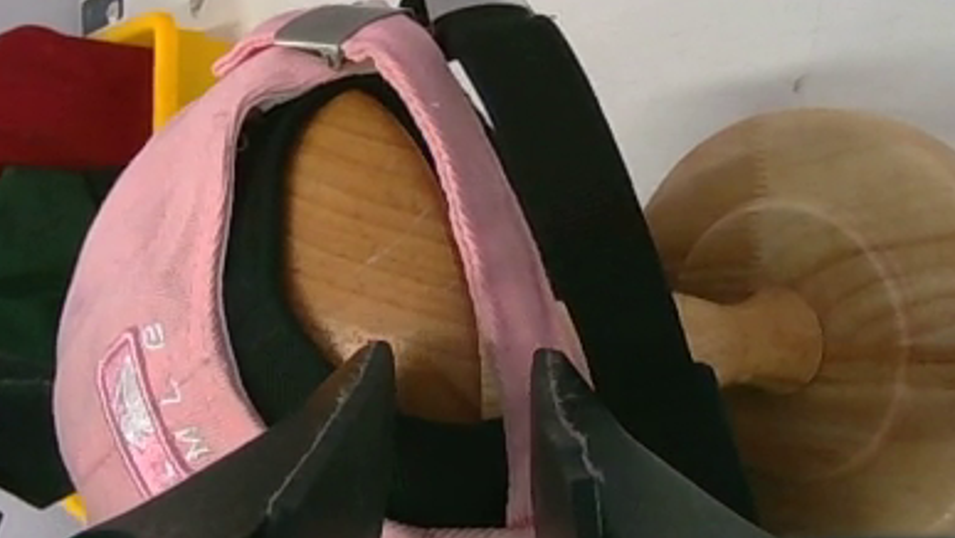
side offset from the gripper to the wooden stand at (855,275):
right 11.8 centimeters
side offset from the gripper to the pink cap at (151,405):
left 5.6 centimeters
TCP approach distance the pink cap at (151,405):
0.6 centimeters
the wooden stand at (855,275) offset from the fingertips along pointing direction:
10.9 centimeters
